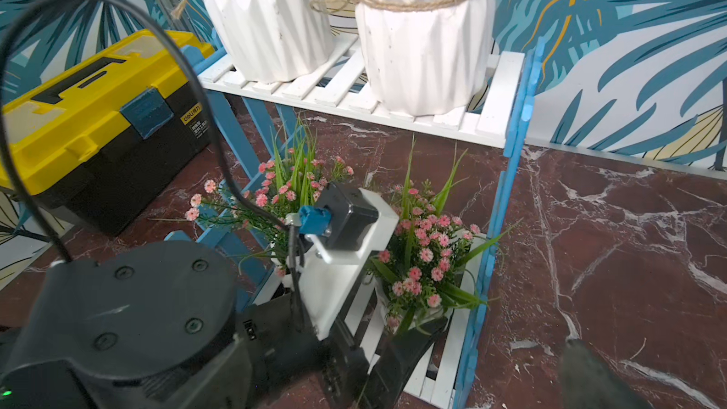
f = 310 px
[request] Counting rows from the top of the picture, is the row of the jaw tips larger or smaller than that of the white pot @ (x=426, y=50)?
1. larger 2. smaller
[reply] 1
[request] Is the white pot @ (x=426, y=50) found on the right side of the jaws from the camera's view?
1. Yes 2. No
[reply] 1
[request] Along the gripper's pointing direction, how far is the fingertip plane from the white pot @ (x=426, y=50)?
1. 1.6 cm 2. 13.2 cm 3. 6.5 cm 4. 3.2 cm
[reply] 2
